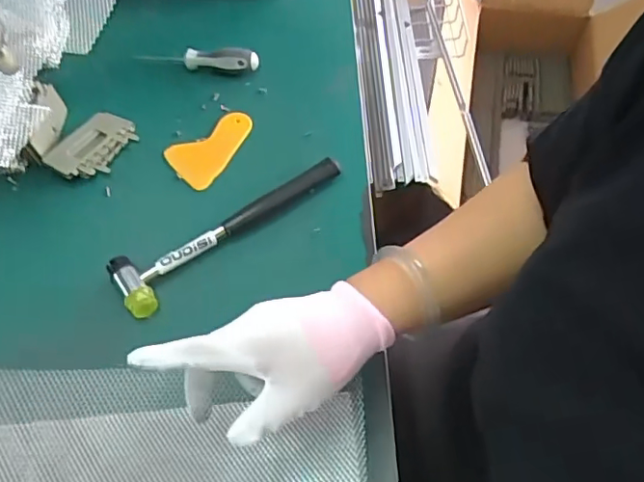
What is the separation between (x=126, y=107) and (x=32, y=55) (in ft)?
0.398

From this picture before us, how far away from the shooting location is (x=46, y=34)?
642 millimetres

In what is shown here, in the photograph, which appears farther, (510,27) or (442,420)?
(510,27)

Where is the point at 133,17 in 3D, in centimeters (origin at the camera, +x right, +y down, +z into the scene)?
(-25.0, -29.6, 75.4)

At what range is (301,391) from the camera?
14.98 inches

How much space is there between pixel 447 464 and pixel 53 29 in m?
0.635

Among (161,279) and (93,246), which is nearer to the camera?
(161,279)

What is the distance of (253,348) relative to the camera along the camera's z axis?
0.373m

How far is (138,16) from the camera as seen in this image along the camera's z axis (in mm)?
758

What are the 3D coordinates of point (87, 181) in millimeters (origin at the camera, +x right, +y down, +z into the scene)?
(-247, -62, 597)

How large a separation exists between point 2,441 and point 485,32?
1219mm

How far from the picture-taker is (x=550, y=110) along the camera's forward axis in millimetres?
1305

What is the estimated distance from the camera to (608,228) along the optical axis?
0.288 metres

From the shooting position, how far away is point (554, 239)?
345mm

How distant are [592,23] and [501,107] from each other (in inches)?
9.89

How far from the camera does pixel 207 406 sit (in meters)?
0.419

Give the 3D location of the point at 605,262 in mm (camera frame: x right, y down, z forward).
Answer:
(142, 11, 285)

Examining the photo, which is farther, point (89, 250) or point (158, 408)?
point (89, 250)

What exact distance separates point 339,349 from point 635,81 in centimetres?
23.5

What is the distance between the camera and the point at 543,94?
4.323ft

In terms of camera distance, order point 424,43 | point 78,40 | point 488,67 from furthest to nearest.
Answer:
1. point 488,67
2. point 424,43
3. point 78,40

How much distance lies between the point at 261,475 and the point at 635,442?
0.267 metres

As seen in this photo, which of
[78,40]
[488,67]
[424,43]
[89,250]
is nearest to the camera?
[89,250]
